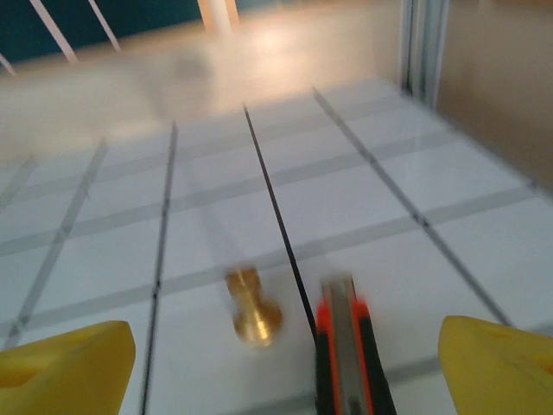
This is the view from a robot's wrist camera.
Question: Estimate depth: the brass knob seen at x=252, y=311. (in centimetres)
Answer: Approx. 19.5 centimetres

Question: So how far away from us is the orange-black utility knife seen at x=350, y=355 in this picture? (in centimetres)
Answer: Approx. 16.5 centimetres

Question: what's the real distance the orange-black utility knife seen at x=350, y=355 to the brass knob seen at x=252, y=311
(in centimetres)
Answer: Approx. 5.9 centimetres

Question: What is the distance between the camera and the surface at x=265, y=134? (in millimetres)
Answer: Approx. 401 millimetres

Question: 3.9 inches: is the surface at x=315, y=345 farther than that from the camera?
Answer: Yes

